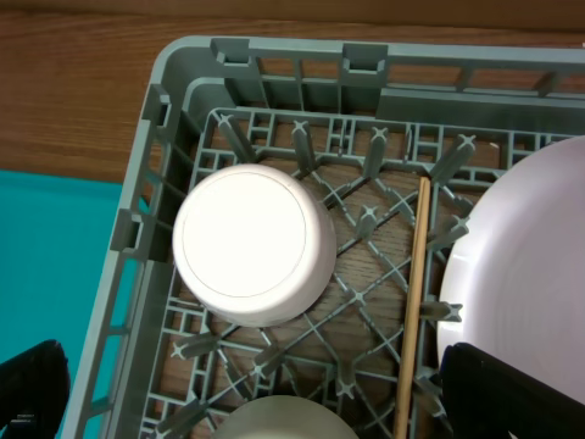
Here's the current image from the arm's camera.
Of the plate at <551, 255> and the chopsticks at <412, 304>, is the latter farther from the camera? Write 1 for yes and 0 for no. 1
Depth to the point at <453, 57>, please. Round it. Depth: 26 centimeters.
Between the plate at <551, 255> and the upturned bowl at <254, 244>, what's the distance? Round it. Around 17 centimeters.
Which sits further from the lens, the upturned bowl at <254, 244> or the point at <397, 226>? Probably the point at <397, 226>.
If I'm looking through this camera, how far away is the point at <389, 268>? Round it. Maybe 31 centimeters.
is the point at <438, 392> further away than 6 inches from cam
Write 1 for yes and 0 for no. 1
